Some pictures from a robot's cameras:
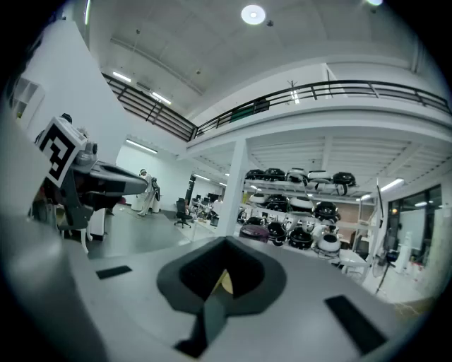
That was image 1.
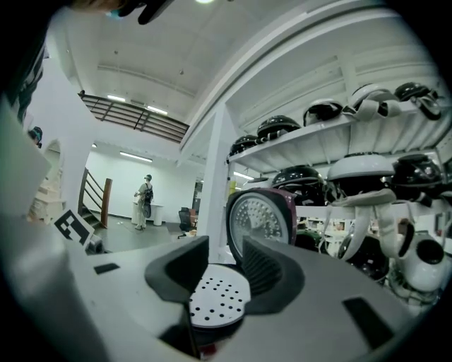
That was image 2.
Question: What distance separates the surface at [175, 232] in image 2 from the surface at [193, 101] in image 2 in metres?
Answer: That's roughly 5.88 m.

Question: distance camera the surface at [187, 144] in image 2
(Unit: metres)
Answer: Roughly 2.52 m from the viewpoint.

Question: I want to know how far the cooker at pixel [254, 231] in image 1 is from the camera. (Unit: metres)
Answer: Looks like 0.99 m.

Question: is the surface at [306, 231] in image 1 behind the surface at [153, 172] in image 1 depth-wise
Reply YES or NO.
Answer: NO

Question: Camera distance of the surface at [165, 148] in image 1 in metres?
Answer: It's 3.43 m away.

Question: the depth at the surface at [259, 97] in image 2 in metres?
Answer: I'd estimate 1.01 m.

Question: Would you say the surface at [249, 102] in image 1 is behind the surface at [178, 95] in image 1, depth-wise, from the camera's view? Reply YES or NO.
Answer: NO

